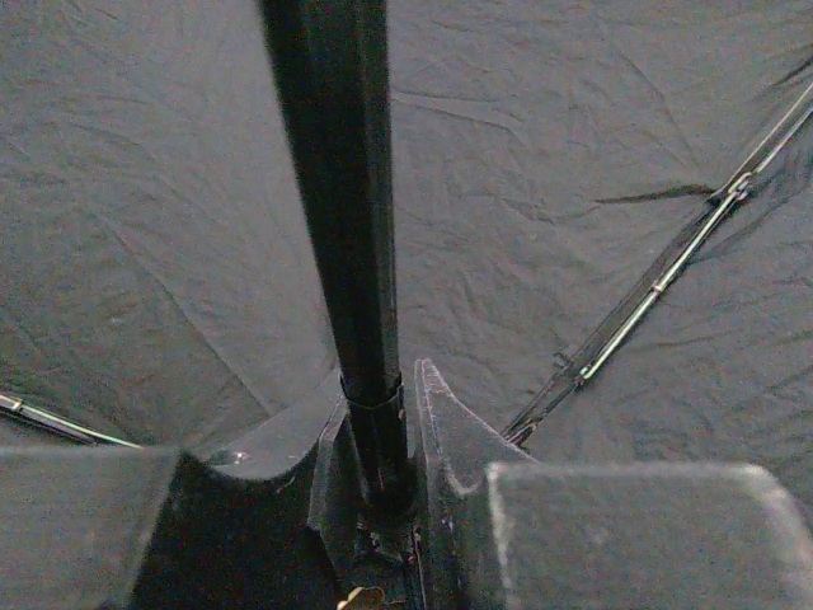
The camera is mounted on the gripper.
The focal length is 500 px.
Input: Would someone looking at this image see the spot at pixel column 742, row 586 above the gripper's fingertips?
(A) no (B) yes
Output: (A) no
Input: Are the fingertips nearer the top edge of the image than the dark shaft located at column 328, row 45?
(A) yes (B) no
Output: (B) no
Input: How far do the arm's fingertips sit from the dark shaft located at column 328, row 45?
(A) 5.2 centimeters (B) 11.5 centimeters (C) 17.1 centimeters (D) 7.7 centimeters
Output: (B) 11.5 centimeters
